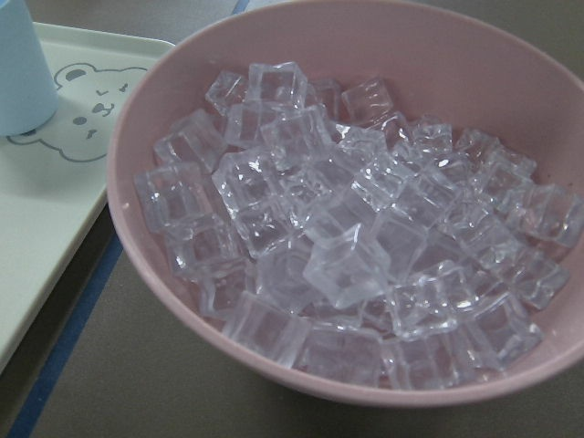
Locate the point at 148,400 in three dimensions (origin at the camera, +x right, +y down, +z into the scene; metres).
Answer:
(-0.067, 0.083, 0.198)

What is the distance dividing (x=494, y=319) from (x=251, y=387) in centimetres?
11.3

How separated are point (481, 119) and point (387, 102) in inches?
1.93

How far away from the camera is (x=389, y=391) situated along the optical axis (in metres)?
0.121

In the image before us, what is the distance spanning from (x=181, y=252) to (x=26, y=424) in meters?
0.115

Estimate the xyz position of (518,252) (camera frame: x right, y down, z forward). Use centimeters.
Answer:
(9.1, 1.2, 17.0)

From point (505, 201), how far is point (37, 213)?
25.8 centimetres

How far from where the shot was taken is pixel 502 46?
203mm

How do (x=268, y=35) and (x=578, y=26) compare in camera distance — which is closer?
(x=268, y=35)

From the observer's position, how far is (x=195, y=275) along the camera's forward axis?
0.161 m

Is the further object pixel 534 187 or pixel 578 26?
pixel 578 26

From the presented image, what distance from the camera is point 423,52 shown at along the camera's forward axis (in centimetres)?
22.0

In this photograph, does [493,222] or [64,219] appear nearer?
[493,222]

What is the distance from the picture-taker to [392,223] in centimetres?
18.0

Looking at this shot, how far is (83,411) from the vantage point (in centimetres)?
19.5

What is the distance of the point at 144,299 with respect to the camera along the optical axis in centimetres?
22.7

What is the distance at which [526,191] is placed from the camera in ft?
0.618

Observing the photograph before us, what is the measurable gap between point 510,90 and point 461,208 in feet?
0.229

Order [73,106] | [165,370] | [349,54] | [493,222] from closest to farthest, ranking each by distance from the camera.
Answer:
[493,222] < [165,370] < [349,54] < [73,106]

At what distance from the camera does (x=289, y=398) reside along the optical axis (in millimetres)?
199

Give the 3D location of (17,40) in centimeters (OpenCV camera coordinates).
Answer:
(-16.5, -10.9, 25.4)

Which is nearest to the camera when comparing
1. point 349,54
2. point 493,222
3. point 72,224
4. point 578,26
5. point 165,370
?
point 493,222

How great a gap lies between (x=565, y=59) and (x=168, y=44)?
331mm
